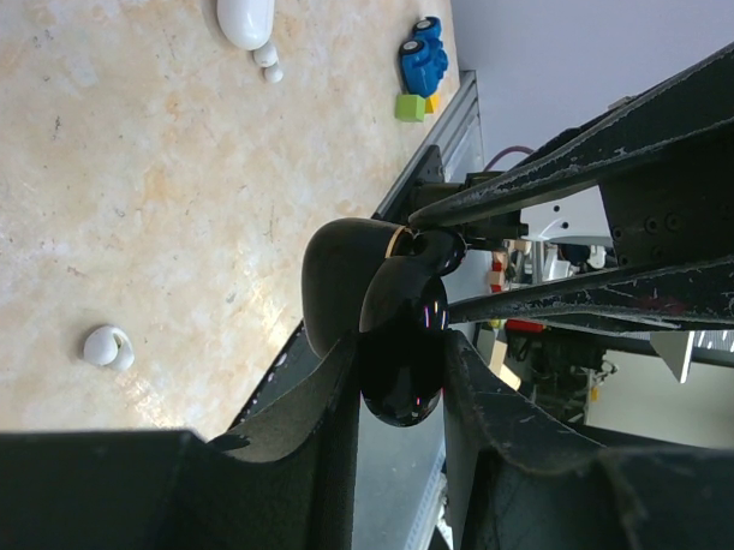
Input: Find the distance between the surface at <491, 279> and the camera.
Output: 103.6 centimeters
Input: Estimate the distance between the camera and the surface at <171, 160>.
Output: 31.4 centimeters
Input: Is the surface at <178, 187> further back in the scene than the surface at <565, 189>? Write 1 for yes and 0 for no.
Output: 1
Input: Out of the surface at <459, 34> and the surface at <88, 54>, which is closer in?
Output: The surface at <88, 54>
Input: What depth does the camera see the surface at <70, 107> at?
Output: 25.8 centimeters
Input: Find the distance between the surface at <565, 189> and the surface at <70, 107>.
Output: 23.8 centimeters
